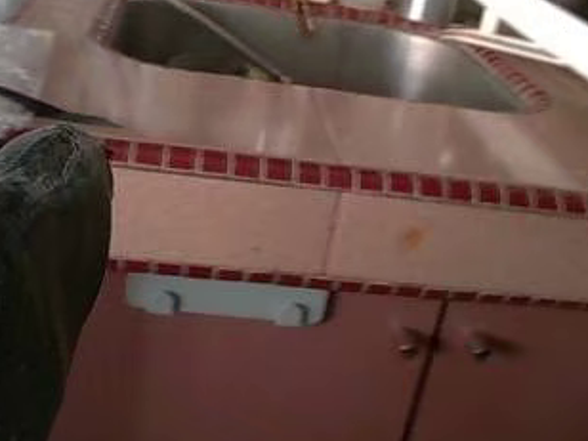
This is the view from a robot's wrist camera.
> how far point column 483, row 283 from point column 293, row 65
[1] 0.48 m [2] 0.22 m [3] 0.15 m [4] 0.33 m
[1]
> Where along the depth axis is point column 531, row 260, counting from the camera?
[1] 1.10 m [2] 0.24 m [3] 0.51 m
[3]
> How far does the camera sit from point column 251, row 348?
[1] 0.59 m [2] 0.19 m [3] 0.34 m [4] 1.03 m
[1]
